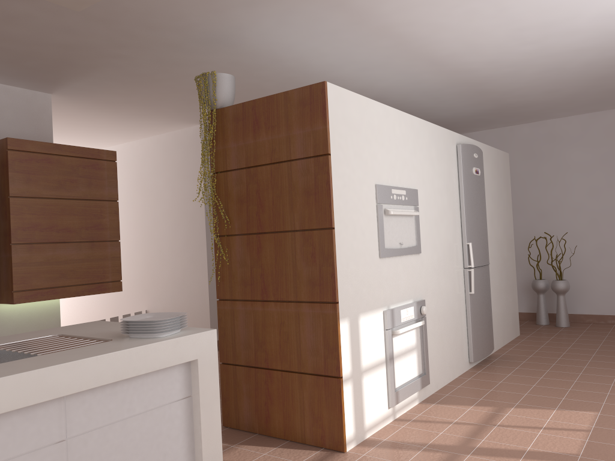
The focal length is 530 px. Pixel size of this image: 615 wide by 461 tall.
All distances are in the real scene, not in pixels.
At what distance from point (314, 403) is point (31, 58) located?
2.98m

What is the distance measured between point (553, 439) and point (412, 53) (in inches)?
108

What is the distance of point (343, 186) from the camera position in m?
2.97

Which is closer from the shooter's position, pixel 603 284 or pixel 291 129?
pixel 291 129

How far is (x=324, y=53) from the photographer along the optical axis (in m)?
3.86

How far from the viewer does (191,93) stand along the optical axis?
4.69 metres

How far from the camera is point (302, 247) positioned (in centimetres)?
298

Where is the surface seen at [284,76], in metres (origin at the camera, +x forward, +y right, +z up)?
(4.35, -0.18, 1.26)

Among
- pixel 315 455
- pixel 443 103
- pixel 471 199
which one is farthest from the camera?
pixel 443 103

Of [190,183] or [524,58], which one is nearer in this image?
[524,58]

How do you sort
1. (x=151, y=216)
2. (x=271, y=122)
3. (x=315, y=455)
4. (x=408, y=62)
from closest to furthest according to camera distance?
(x=315, y=455) < (x=271, y=122) < (x=408, y=62) < (x=151, y=216)

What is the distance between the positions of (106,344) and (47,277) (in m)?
2.42

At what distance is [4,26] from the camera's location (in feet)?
10.3

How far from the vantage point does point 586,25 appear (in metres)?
3.60

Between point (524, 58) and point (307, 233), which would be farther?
point (524, 58)

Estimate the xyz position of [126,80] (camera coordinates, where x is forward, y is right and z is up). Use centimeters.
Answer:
(425, -145, 120)

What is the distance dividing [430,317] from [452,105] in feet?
8.83

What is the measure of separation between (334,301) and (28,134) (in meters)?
3.05

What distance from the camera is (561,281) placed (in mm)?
6153

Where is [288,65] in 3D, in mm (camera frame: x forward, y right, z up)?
(4095, -145, 1268)

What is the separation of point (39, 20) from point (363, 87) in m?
2.67

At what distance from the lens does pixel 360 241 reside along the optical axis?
10.1 ft

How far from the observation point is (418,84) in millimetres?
4776
